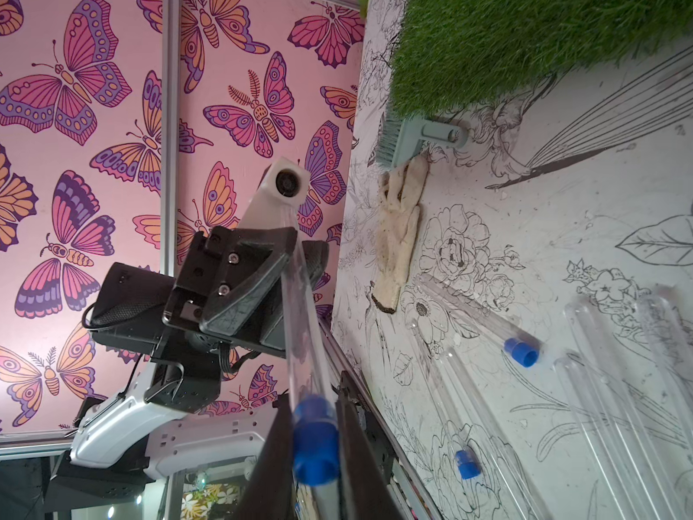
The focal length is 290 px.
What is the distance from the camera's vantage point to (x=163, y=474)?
1.272 ft

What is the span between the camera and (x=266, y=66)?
0.635 m

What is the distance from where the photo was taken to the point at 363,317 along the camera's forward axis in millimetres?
547

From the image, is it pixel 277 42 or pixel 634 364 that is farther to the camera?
pixel 277 42

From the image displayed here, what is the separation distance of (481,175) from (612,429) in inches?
8.22

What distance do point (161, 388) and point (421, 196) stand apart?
0.364 m

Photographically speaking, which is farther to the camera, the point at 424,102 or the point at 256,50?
the point at 256,50

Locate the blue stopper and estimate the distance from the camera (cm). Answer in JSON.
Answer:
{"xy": [314, 443], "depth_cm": 8.1}

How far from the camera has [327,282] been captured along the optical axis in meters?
0.792

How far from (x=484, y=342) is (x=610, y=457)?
0.351ft

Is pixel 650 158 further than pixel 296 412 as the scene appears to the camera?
Yes

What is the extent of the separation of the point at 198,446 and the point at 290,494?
43.4cm

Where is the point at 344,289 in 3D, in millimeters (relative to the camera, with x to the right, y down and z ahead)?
(-8, 59, 650)

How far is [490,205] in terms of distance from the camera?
29.7 centimetres

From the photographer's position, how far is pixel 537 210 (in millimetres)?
254

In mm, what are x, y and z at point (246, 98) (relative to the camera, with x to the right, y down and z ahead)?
(-228, -341, 634)

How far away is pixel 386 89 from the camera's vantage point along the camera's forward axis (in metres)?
0.504

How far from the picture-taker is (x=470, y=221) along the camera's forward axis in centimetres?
32.0
